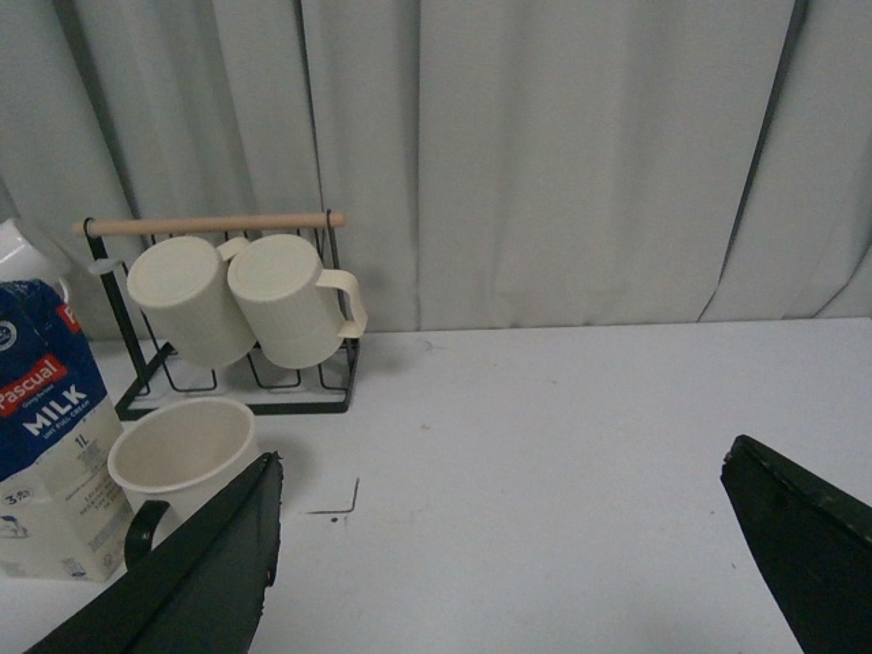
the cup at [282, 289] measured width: 8 cm
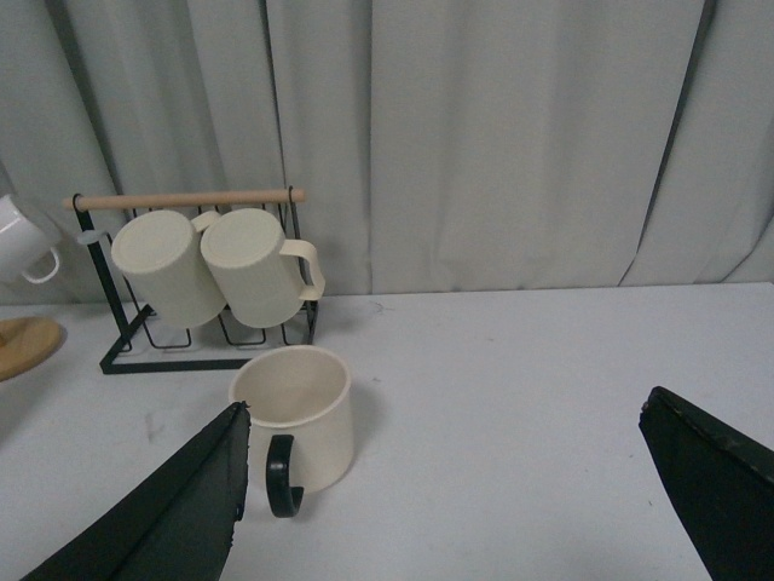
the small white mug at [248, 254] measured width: 9 cm
